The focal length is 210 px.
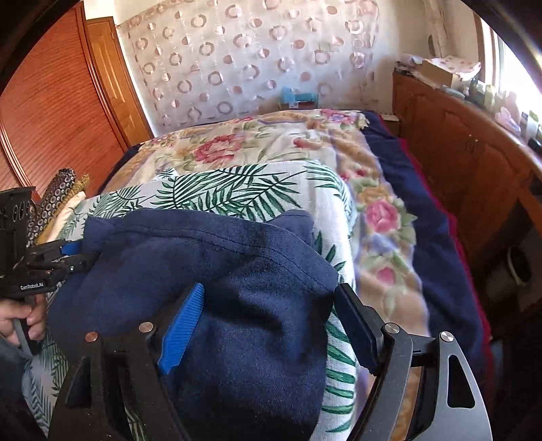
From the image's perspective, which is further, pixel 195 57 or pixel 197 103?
pixel 197 103

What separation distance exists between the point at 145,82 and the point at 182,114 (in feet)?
1.89

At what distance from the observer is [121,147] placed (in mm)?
1088

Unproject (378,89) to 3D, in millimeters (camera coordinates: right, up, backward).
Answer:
(942, 1247, -1366)

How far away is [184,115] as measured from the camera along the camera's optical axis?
178.0 cm

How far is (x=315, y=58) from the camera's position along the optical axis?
1277 millimetres

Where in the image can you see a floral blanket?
(271, 146)

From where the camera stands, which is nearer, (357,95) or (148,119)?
(357,95)

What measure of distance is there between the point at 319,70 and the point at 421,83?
0.86 metres

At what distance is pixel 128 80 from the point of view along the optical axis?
4.536ft

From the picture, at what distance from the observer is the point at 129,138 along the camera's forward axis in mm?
1677

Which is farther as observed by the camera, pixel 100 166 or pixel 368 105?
pixel 368 105

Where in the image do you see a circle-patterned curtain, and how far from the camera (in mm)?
(254,58), 1338 mm

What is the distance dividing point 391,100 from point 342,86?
0.48m

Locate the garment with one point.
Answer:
[217,271]

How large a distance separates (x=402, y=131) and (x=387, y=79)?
52.3cm

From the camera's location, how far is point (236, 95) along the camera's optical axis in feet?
5.31

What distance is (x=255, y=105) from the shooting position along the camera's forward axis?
1.69 m

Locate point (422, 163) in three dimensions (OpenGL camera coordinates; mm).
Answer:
(1036, 478, -1124)

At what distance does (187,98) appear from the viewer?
163.2cm
